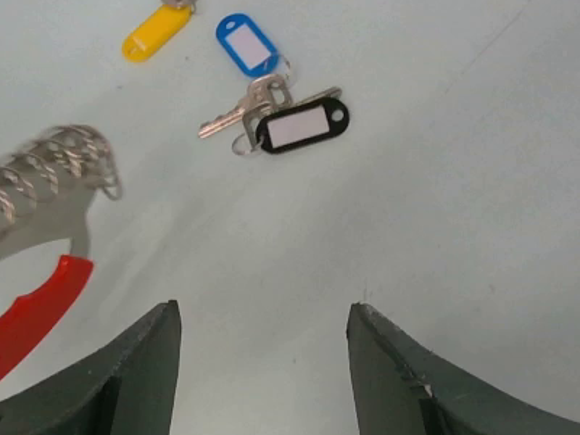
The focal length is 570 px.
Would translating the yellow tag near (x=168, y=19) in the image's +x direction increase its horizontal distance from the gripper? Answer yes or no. no
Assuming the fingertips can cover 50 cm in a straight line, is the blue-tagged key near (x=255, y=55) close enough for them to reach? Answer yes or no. yes
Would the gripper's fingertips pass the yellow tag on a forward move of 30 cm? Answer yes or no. yes
